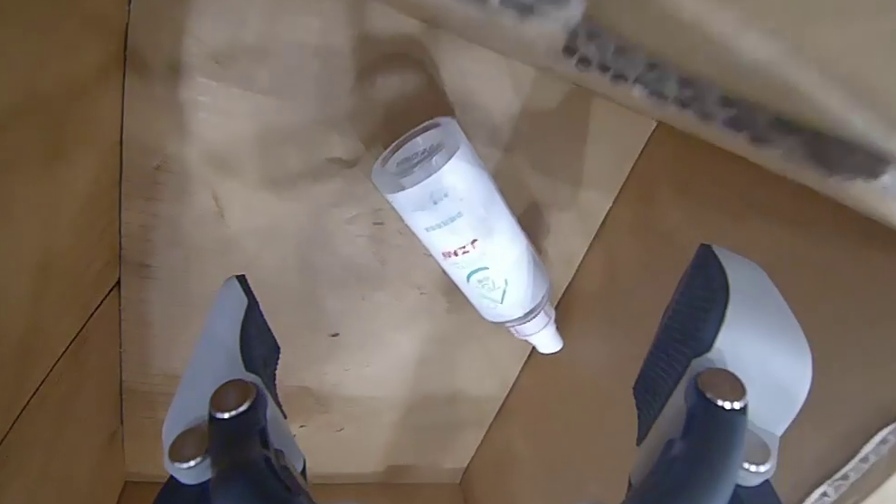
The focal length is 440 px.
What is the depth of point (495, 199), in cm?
18.3
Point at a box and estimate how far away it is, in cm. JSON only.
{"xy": [30, 162], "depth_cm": 11.1}
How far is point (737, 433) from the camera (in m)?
0.070
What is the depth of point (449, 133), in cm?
17.1
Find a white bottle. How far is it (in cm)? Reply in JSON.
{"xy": [464, 223], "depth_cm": 17.4}
